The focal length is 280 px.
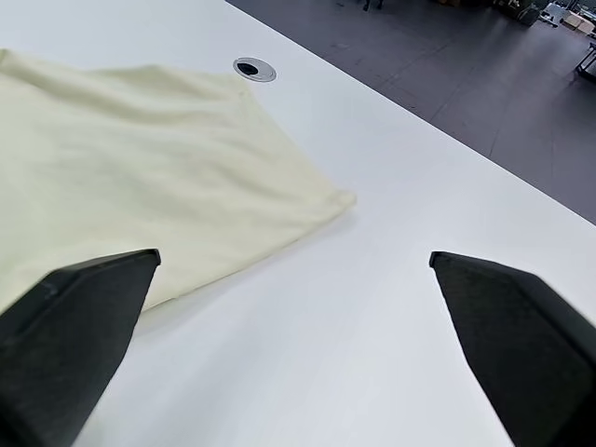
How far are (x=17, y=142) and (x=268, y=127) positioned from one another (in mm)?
224

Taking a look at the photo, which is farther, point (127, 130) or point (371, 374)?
point (127, 130)

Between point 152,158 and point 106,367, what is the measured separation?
0.740 feet

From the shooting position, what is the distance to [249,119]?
324 mm

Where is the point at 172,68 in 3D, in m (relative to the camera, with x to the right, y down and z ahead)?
(-0.150, -0.207, 0.341)

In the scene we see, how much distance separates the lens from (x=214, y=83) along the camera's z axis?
0.346m

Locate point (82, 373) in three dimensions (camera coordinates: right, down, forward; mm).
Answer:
(-48, 30, 63)

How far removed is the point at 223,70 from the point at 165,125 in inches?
5.49

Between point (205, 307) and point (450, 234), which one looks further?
point (450, 234)

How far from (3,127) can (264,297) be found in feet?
0.855

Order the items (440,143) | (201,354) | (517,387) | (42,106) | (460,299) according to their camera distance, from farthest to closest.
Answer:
1. (440,143)
2. (42,106)
3. (201,354)
4. (460,299)
5. (517,387)

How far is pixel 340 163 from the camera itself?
32.0 centimetres

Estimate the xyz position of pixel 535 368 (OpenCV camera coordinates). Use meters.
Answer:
(0.048, 0.026, 0.056)

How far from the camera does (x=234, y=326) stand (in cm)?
19.0

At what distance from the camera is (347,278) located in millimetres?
235

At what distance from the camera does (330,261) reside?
0.240 m

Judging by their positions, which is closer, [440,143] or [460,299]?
[460,299]

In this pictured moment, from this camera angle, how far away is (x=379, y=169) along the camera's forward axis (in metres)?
0.332

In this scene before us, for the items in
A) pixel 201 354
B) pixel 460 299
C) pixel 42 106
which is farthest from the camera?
pixel 42 106

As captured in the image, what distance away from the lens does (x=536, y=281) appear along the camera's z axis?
0.063m

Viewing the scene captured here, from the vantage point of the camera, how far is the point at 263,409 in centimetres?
16.7

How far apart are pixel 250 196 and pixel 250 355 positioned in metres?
0.138

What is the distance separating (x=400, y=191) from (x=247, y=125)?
18.8 centimetres
